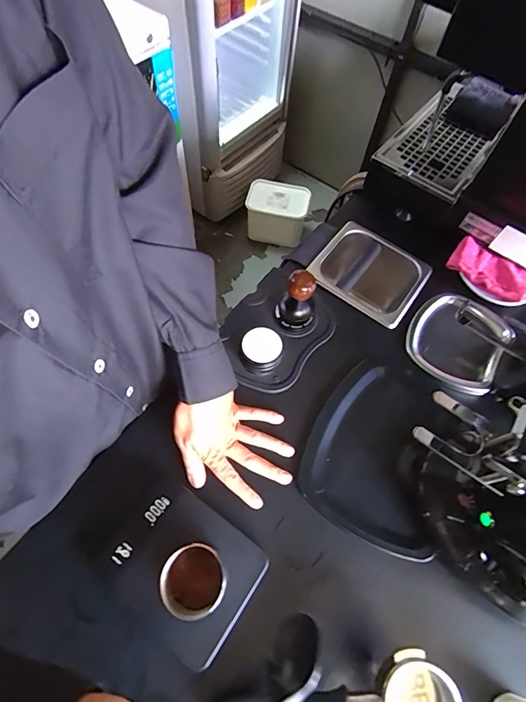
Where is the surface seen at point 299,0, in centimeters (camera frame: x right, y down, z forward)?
(12.9, -124.7, 133.4)

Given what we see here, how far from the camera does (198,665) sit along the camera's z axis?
37.4cm

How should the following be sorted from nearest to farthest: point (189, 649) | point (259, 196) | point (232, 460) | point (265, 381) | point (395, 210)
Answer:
point (189, 649)
point (232, 460)
point (265, 381)
point (395, 210)
point (259, 196)

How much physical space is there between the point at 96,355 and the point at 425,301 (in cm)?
49.4

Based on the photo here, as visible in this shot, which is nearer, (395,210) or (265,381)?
(265,381)

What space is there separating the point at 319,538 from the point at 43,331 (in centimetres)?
38.3

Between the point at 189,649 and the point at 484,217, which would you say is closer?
the point at 189,649

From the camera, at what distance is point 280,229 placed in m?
1.769

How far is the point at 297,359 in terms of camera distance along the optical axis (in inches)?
22.44

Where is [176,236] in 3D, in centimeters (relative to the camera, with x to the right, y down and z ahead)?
(-8.6, -11.4, 37.3)

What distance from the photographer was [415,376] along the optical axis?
22.06 inches

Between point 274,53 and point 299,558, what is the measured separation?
1.819m

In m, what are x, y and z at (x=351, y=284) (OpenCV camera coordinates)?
(0.176, -0.131, 0.745)

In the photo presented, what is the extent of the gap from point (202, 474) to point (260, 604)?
0.157 meters

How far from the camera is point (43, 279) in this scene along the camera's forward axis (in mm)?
238

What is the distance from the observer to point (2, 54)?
18.0 cm

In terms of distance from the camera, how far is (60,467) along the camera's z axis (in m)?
0.377

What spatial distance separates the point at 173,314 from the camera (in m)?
0.387

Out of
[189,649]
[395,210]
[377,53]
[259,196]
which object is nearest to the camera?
[189,649]

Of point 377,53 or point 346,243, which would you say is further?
point 377,53

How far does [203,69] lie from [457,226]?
3.308ft

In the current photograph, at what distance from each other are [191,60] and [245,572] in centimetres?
140.2

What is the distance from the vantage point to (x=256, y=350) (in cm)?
52.1
